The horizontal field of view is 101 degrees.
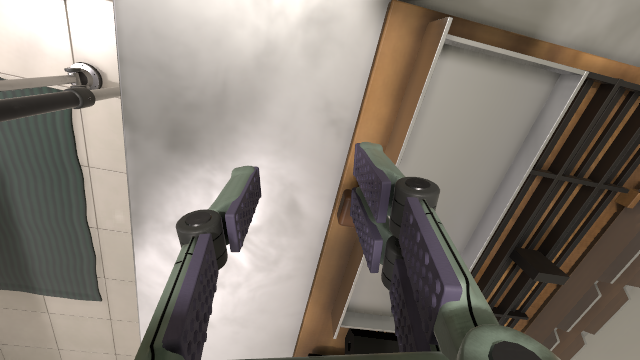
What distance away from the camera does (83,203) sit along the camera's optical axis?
43.79 inches

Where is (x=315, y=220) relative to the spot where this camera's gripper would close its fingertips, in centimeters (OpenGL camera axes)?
(0.2, -3.2, -12.9)

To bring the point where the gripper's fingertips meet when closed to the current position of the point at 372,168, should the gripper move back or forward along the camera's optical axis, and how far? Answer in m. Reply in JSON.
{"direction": "back", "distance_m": 0.023}

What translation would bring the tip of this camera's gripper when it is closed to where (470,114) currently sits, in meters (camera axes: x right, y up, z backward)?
(0.125, 0.060, -0.077)

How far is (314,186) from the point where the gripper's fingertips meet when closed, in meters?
0.113

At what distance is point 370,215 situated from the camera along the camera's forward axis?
0.399ft

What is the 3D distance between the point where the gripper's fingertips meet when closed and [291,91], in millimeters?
110

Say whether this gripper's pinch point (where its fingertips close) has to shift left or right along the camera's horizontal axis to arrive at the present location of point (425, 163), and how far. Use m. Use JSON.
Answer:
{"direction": "right", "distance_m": 0.096}

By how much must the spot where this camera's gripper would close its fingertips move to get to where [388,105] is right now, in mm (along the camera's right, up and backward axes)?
(60, 66, -75)

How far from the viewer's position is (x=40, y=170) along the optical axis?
1045 millimetres

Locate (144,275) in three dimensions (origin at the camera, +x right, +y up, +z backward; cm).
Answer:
(-18.5, -10.1, -27.8)

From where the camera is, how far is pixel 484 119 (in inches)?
8.26

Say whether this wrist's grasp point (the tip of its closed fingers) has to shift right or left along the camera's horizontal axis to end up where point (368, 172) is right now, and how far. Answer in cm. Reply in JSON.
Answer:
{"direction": "right", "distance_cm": 2.7}

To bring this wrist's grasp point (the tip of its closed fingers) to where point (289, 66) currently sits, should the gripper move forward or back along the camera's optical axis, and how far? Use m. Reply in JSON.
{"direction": "forward", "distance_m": 0.069}

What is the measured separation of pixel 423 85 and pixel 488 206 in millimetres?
143

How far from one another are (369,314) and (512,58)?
27.5 centimetres

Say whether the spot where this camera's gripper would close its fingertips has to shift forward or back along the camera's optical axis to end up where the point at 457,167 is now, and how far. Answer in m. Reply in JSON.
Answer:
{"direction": "forward", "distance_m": 0.097}

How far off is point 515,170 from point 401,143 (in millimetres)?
112

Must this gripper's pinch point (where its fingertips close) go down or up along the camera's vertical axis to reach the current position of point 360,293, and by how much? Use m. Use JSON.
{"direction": "down", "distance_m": 0.115}

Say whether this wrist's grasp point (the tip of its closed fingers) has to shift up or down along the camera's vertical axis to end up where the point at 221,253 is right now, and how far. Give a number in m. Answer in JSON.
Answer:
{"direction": "down", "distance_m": 0.019}
